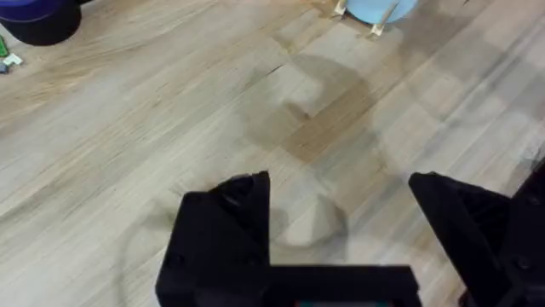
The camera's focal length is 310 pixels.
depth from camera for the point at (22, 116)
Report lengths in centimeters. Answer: 38.4
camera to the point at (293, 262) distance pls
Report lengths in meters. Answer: 0.395
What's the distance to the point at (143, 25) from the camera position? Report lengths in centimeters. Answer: 44.3
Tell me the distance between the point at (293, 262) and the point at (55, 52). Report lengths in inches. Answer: 16.4
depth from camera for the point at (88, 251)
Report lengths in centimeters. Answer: 35.9
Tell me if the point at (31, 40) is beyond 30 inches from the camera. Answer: no
